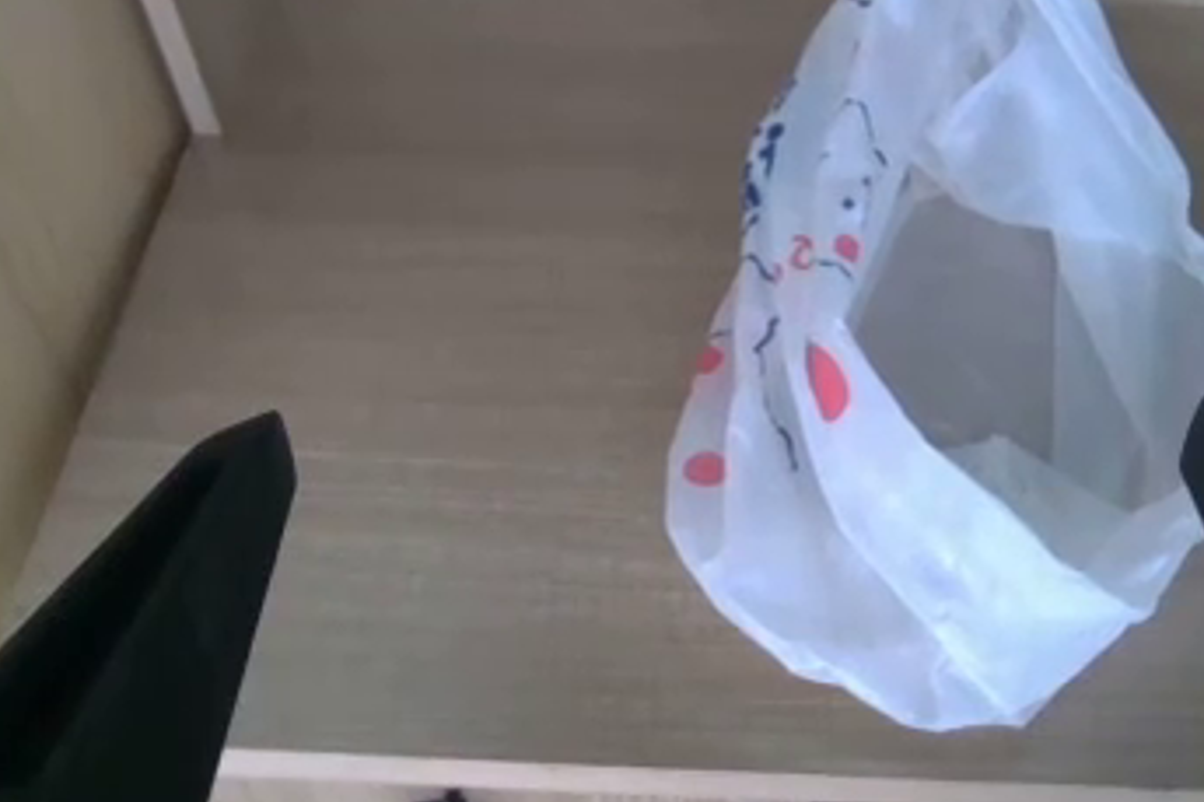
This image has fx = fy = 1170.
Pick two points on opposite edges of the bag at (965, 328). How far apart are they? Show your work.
Real size ≈ 22.8 cm
Opposite edges: (757, 135), (1196, 542)
Size in the image = sqrt((1196 - 757)^2 + (542 - 135)^2) = 599 px
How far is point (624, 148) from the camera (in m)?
0.594
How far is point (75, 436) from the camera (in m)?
0.523
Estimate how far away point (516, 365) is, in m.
0.513
